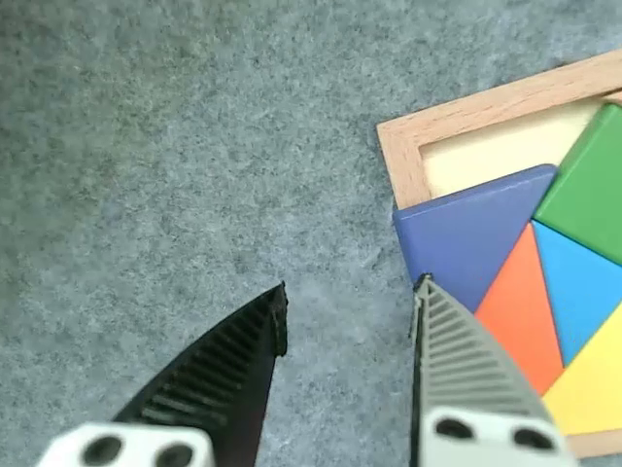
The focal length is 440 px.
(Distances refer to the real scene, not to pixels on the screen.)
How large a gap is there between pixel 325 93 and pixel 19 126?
0.113 meters

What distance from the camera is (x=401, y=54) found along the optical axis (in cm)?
13.1

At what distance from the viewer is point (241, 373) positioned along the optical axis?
9.6 cm

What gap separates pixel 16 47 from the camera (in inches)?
6.03

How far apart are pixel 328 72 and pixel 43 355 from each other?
0.529 ft

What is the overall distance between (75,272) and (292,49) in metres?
0.116

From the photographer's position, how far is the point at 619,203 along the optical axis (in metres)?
0.120

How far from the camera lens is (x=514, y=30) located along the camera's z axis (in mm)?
124

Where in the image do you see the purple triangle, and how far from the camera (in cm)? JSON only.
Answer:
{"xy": [466, 233], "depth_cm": 12.8}

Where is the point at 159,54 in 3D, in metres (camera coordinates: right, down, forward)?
(-0.049, -0.059, 0.144)

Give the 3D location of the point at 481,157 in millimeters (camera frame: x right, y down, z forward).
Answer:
(51, -23, 131)

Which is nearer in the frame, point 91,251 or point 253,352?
point 253,352

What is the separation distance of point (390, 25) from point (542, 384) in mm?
119

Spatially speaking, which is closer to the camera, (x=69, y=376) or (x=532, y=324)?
(x=532, y=324)

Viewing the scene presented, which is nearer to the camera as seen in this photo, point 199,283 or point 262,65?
point 262,65

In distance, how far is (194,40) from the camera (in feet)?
0.463

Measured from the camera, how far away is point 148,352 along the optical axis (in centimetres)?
17.3

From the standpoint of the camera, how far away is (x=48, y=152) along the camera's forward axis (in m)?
0.161
